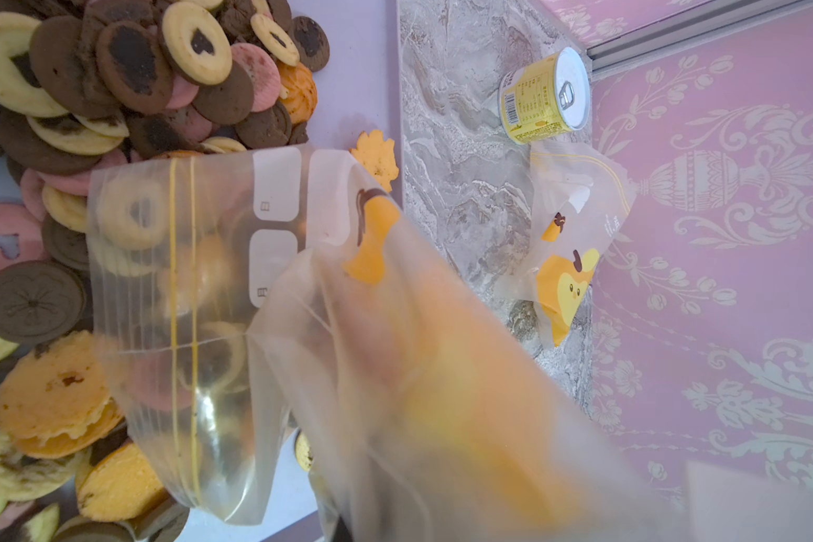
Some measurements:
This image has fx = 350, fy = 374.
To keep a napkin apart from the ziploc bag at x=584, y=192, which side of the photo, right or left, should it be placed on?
left
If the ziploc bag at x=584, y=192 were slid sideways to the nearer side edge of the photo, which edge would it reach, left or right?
right
